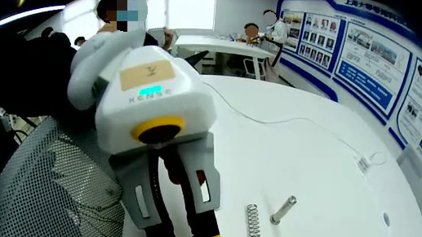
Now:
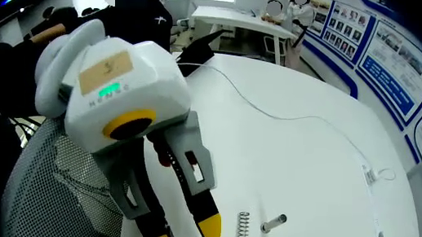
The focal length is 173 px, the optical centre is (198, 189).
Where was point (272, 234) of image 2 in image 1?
[282, 223]
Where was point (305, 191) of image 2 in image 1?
[305, 183]
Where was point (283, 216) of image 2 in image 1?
[293, 197]
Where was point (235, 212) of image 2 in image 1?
[242, 206]
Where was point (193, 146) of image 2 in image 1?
moved
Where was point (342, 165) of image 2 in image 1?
[335, 158]
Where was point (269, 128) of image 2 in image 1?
[261, 131]
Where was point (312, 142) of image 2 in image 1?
[303, 140]
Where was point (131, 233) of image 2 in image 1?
out of view
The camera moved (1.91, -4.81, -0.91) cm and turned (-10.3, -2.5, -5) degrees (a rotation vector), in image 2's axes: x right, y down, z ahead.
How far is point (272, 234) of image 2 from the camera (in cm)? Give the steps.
In image 1: (282, 223)
Lens distortion: too large to triangulate
Depth: about 24.8 cm
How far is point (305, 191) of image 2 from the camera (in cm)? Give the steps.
In image 1: (305, 183)
Lens distortion: too large to triangulate
Depth: about 28.1 cm
